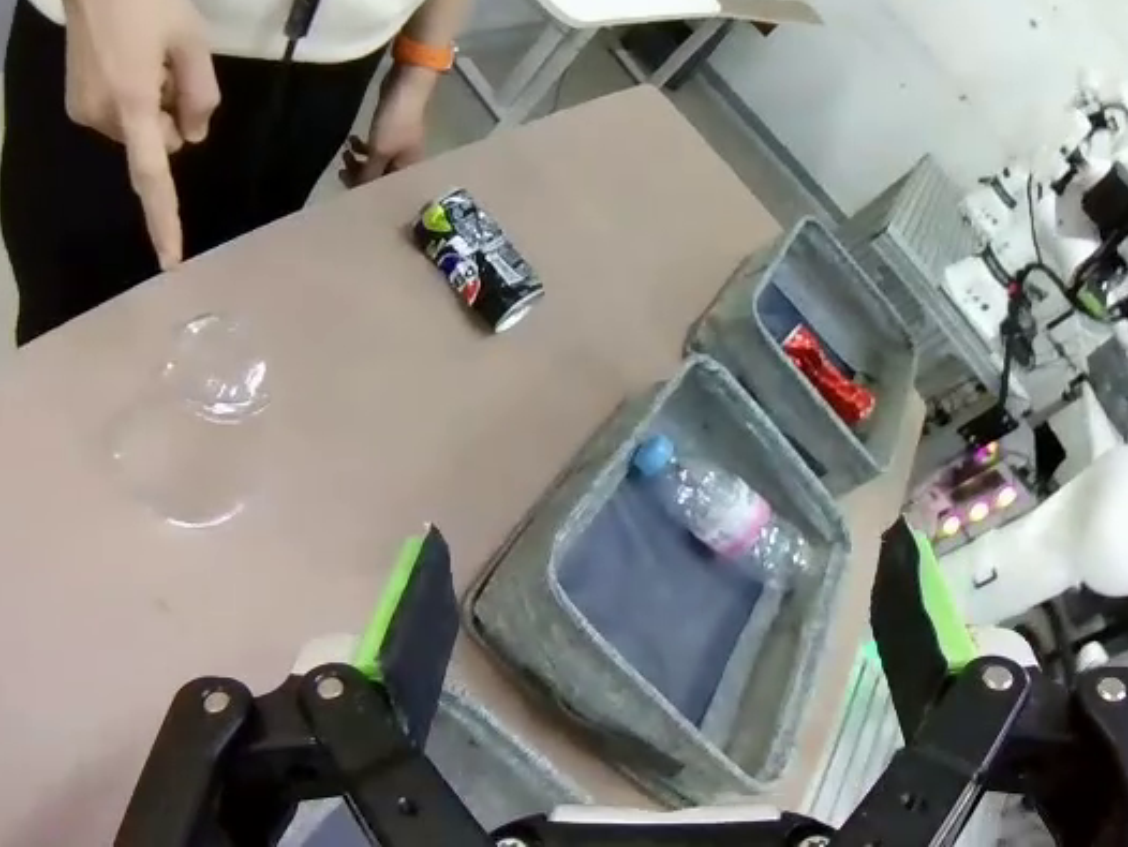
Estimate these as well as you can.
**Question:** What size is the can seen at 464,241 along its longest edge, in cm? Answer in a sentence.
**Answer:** The estimate for the length of the can seen at 464,241 is 11.2 centimetres.

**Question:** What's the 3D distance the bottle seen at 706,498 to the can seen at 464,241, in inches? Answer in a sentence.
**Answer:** From the bottle seen at 706,498 to the can seen at 464,241 it is 10.7 inches.

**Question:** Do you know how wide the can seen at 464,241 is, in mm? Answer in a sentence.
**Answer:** From the image, the width of the can seen at 464,241 is estimated at 57 millimetres.

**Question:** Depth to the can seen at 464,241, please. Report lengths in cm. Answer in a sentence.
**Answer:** The can seen at 464,241 appears at a camera distance of 58.5 centimetres.

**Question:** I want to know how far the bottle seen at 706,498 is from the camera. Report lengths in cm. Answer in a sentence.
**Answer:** Relative to the camera, the bottle seen at 706,498 sits at a depth of 58.8 centimetres.

